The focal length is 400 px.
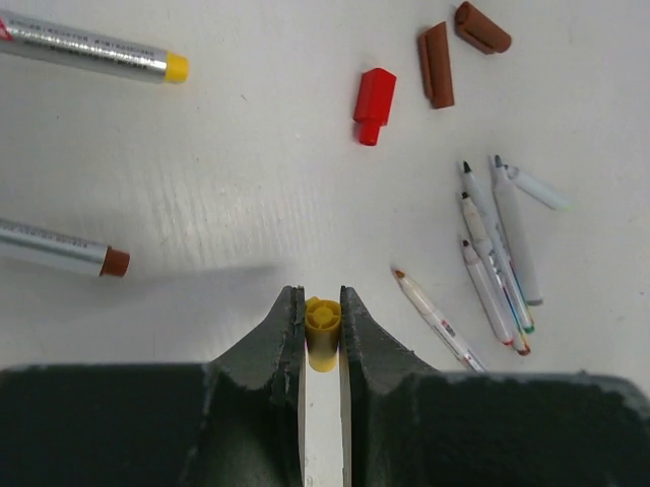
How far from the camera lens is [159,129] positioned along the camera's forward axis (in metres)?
0.143

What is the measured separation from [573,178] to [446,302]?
0.161 metres

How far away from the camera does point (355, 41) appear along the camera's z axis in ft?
0.607

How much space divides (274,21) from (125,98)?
69 mm

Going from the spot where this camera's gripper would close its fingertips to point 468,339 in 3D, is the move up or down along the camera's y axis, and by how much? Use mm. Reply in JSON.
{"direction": "down", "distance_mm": 40}

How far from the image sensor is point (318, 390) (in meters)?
0.192

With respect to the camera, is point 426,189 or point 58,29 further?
point 426,189

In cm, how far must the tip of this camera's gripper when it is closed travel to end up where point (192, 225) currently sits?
5.8

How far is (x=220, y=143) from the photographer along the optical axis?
0.155m

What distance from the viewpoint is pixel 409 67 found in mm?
204

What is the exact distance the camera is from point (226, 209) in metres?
0.159

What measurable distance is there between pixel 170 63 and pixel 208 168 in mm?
38

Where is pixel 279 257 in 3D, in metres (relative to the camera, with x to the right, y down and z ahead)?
(-0.020, 0.004, 0.174)

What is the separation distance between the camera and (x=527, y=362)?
292mm

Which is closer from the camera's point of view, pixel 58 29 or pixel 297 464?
pixel 297 464

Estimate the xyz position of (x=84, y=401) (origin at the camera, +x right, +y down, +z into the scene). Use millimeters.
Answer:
(-20, 13, 32)

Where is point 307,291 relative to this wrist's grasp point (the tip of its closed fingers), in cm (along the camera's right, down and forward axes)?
(-0.8, 0.2, 3.4)

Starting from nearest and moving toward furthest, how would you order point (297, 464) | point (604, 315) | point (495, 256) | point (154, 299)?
point (297, 464) → point (154, 299) → point (495, 256) → point (604, 315)

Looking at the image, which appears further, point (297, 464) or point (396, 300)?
point (396, 300)

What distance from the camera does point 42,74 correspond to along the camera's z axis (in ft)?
0.404

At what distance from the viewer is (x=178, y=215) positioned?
0.149 m

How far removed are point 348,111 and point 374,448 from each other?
0.523 ft

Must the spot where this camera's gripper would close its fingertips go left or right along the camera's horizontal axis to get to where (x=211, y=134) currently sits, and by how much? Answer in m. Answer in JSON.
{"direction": "left", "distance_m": 0.044}

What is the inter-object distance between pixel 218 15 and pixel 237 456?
0.156 m

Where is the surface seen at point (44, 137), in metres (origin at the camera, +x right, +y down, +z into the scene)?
(-0.089, -0.035, 0.125)

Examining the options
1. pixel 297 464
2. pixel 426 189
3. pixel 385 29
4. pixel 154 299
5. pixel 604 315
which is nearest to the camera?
pixel 297 464

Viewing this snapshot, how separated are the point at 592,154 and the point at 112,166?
1.126ft
